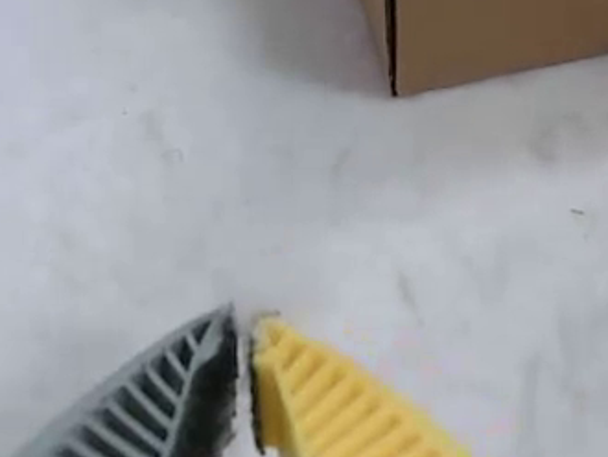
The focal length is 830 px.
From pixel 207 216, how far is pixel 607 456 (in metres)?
0.105

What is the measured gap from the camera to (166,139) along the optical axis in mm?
222

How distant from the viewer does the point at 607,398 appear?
175 mm

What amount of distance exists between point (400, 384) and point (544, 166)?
0.068 metres

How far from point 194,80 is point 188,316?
74 mm

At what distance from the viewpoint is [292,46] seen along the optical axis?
0.775 ft

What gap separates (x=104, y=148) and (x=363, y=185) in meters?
0.071

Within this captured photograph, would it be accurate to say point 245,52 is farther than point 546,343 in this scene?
Yes

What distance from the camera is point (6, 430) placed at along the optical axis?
0.182 meters

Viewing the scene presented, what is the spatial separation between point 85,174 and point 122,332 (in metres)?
0.048

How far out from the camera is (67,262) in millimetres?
204

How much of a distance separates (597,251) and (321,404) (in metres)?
0.101

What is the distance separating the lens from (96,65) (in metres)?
0.239

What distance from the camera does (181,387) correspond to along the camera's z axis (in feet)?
0.385

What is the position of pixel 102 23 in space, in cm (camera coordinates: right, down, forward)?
(-6.1, -6.2, 24.8)

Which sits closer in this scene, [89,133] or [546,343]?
[546,343]

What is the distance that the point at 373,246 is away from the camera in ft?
0.652

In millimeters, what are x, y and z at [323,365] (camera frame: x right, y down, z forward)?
(3, 21, 126)

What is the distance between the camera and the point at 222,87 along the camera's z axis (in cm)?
23.0

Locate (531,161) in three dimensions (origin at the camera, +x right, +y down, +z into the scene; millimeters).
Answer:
(57, -17, 208)
